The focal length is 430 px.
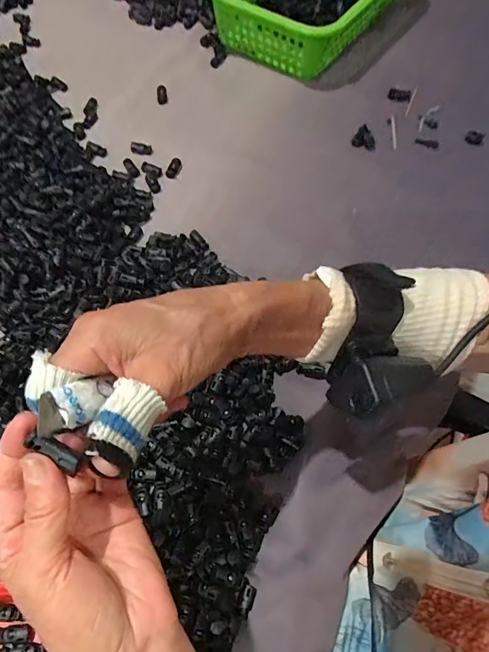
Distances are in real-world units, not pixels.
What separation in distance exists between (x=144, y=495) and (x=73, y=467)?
20.6 cm

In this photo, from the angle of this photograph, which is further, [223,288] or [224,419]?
[224,419]

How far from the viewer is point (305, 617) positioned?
0.304m

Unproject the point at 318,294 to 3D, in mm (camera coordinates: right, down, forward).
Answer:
(39, -13, 257)

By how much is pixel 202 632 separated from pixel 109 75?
76.1 centimetres

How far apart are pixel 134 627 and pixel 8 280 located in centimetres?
41.0

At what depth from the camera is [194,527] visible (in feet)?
1.120

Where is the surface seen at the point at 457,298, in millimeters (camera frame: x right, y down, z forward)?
(134, -12, 308)

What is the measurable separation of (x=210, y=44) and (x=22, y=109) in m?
0.300

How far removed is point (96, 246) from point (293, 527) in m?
0.367

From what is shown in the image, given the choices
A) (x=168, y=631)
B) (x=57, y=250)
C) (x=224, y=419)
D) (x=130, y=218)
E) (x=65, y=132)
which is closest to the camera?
(x=168, y=631)

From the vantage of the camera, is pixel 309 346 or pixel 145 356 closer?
pixel 145 356

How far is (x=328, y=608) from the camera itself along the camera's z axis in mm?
308

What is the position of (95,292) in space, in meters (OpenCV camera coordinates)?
(-0.157, -0.030, 0.441)

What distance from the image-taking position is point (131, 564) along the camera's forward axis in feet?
0.616

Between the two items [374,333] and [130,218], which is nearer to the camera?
[374,333]

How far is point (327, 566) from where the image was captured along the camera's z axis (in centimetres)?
32.9

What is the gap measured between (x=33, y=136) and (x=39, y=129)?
0.065 feet

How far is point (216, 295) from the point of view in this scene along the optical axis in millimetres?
226

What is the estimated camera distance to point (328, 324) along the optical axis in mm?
262

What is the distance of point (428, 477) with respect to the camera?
0.389 metres

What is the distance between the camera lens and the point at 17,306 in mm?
454

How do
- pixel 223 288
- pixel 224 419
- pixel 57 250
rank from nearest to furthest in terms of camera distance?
pixel 223 288 → pixel 224 419 → pixel 57 250
